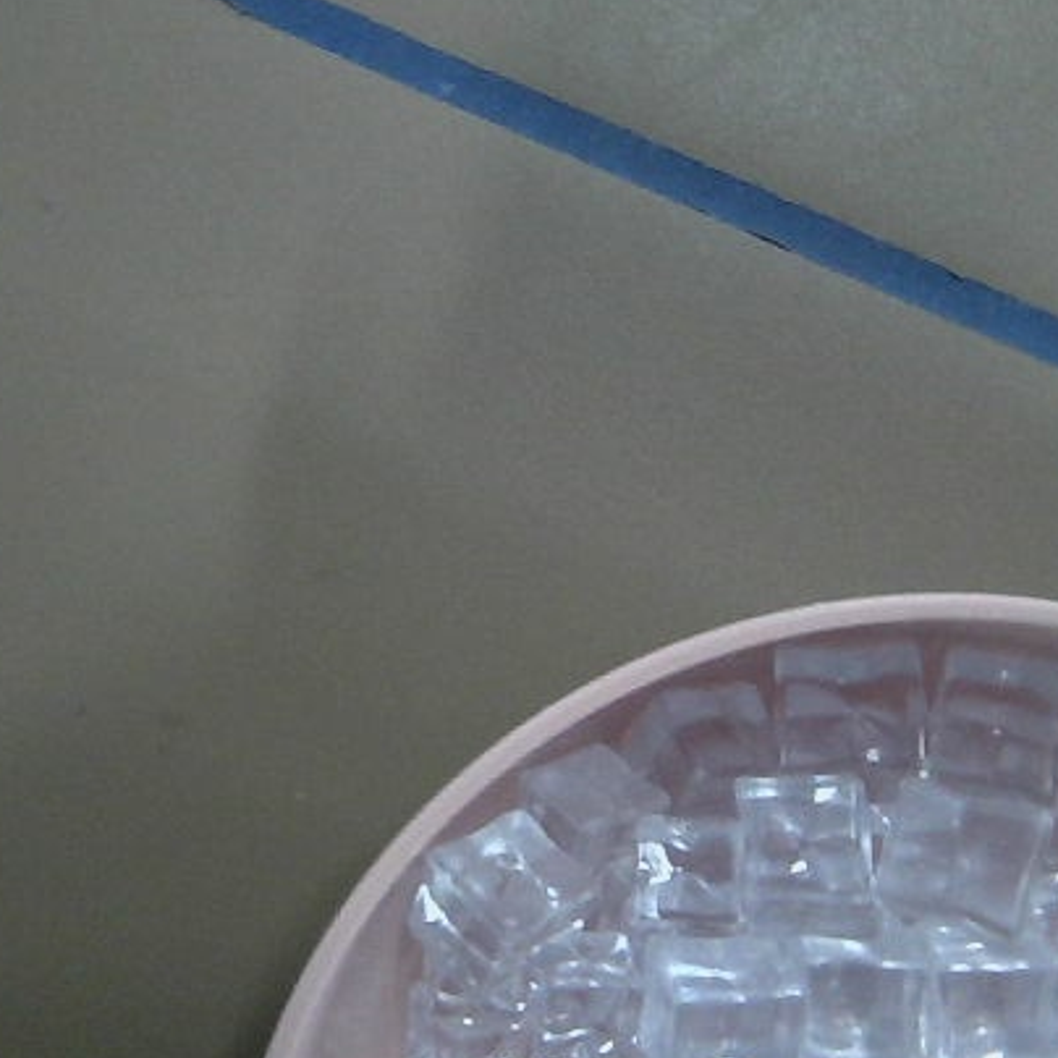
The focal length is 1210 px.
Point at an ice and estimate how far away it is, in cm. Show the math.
Pixel: (805, 873)
Opposite edges: (803, 775), (809, 932)
Apparent size = sqrt((809 - 803)^2 + (932 - 775)^2) = 157 px
True size ≈ 2.7 cm
Depth = focal length * true size / apparent size = 1210 * 2.7 / 157 = 20.8 cm
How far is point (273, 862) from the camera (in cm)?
27.4
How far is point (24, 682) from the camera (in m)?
0.274
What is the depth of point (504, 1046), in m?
0.223
